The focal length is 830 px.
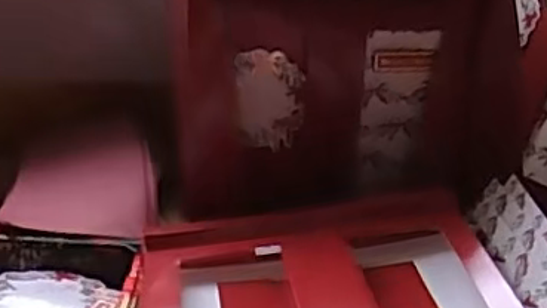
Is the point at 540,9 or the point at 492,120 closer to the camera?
the point at 492,120

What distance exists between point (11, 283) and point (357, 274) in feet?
0.686

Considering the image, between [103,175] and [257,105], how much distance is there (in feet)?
0.476

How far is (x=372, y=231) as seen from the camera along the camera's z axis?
0.511 metres

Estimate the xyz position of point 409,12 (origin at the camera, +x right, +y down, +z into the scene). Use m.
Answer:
(0.094, -0.097, 0.563)

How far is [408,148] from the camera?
591 mm

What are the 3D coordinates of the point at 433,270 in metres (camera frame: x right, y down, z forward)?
(0.091, 0.066, 0.468)

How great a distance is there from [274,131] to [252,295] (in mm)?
143

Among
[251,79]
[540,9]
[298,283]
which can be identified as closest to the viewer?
[298,283]

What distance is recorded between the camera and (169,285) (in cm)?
46.0

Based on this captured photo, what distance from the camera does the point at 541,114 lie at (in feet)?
1.982

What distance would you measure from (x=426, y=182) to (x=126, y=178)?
0.223m

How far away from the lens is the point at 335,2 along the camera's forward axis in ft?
1.836

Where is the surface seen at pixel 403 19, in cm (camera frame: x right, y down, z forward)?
(9.0, -9.2, 56.5)

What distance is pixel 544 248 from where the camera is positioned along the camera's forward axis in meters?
0.451

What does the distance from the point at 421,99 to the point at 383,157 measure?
5.0cm

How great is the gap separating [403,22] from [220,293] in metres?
0.229

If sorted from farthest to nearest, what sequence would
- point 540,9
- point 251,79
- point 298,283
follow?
point 540,9
point 251,79
point 298,283

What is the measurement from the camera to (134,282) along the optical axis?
1.608 feet

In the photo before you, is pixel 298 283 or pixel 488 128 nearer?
pixel 298 283

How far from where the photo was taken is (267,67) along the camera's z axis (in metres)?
0.556

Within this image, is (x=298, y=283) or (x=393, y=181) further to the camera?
(x=393, y=181)

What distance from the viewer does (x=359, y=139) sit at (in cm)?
58.8
